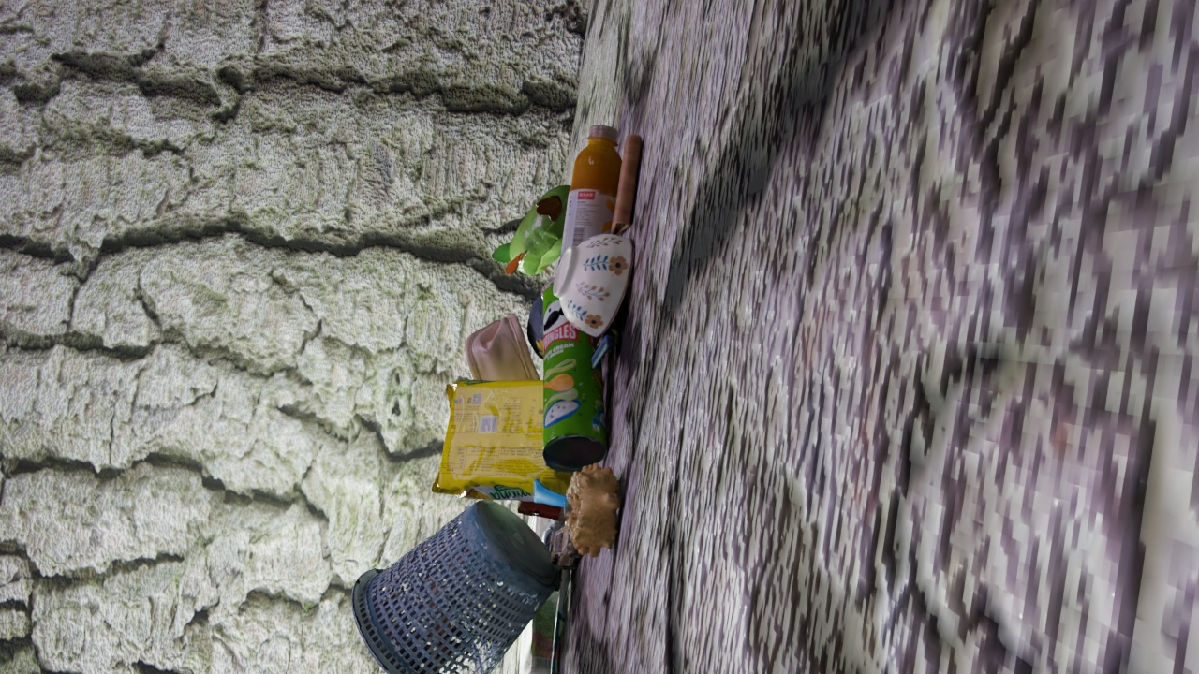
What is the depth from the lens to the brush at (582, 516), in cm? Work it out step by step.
Edges: (590, 464), (591, 556)
Actual size parallel to the image plane ≈ 9.2 cm
Size in the image = √((591 − 590)² + (556 − 464)²) = 92 px
Focal length ≈ 860 px
Distance = focal length × actual size ÷ size in the image = 860 × 9.2 ÷ 92 = 86.0 cm
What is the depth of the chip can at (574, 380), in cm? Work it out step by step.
Edges: (551, 288), (555, 470)
Actual size parallel to the image plane ≈ 20.6 cm
Size in the image = √((555 − 551)² + (470 − 288)²) = 182 px
Distance = focal length × actual size ÷ size in the image = 860 × 20.6 ÷ 182 = 97.3 cm
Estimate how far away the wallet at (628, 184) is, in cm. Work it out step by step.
Edges: (635, 134), (619, 234)
Actual size parallel to the image plane ≈ 11.8 cm
Size in the image = √((635 − 619)² + (234 − 134)²) = 101 px
Distance = focal length × actual size ÷ size in the image = 860 × 11.8 ÷ 101 = 100.5 cm
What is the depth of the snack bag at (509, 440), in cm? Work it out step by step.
Edges: (436, 477), (570, 477)
Actual size parallel to the image plane ≈ 16.7 cm
Size in the image = 570 − 436 = 134 px
Distance = focal length × actual size ÷ size in the image = 860 × 16.7 ÷ 134 = 107.2 cm
